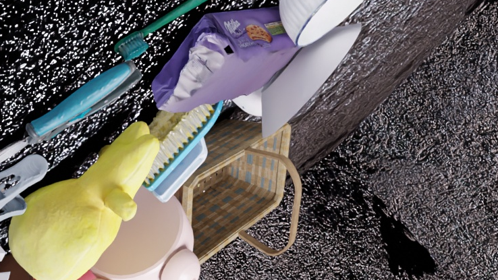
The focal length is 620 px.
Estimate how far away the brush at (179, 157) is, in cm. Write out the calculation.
Edge pixels: (193, 108), (164, 202)
Actual span across the line of sight ≈ 11.1 cm
Span in pixels = sqrt((193 - 164)^2 + (202 - 108)^2) = 98 px
Distance = focal length * actual span / span in pixels = 620 * 11.1 / 98 = 70.2 cm
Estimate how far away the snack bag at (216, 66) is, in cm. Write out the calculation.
Edge pixels: (151, 87), (298, 49)
Actual span across the line of sight ≈ 15.7 cm
Span in pixels = sqrt((298 - 151)^2 + (87 - 49)^2) = 152 px
Distance = focal length * actual span / span in pixels = 620 * 15.7 / 152 = 64.0 cm
